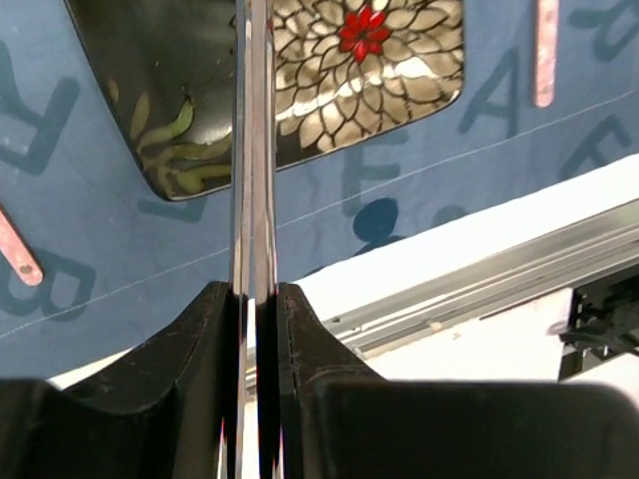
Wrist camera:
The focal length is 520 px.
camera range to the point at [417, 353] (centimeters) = 44
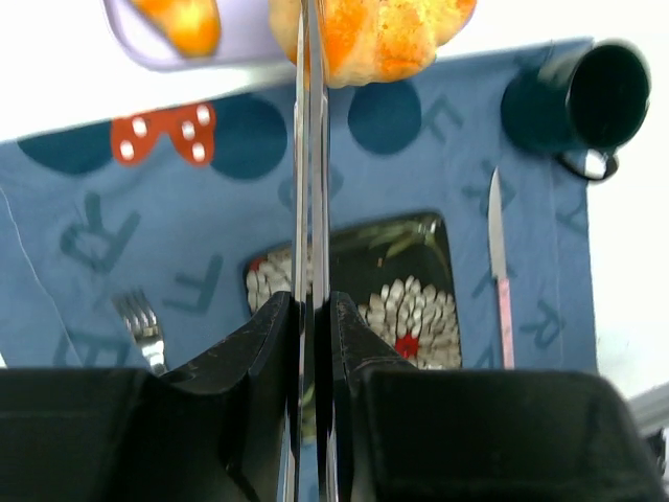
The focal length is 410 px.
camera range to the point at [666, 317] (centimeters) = 53
